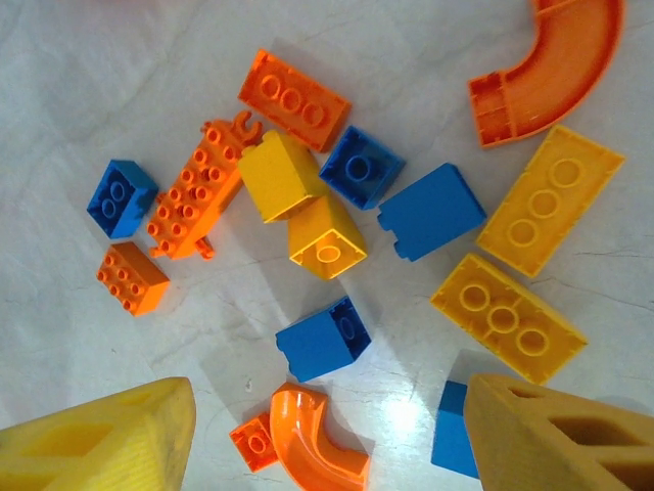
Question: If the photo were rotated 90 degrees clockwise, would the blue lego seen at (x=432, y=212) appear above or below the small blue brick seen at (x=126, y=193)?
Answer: below

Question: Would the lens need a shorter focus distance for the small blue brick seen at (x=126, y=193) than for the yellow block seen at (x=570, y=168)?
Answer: no

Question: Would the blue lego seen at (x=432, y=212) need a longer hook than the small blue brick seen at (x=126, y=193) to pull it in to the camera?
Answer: no

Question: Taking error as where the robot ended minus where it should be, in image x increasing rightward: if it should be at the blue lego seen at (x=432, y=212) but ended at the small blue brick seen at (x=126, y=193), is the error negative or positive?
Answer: negative

